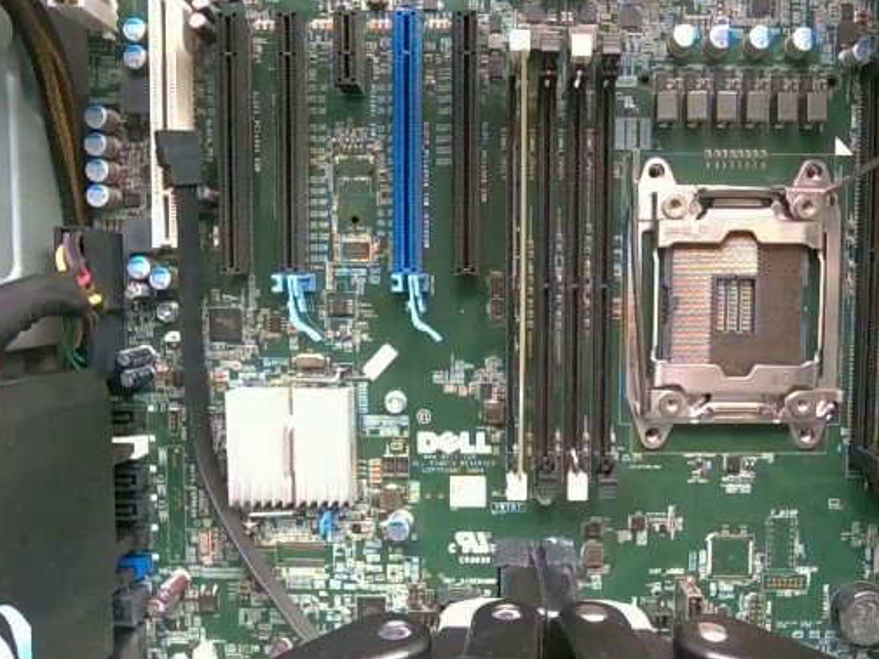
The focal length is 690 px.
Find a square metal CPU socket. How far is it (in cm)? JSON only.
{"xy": [733, 300], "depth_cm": 24.3}
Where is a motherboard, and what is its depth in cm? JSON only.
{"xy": [551, 286], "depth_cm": 24.3}
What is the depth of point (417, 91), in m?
0.24
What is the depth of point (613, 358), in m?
0.24
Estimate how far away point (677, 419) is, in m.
0.24
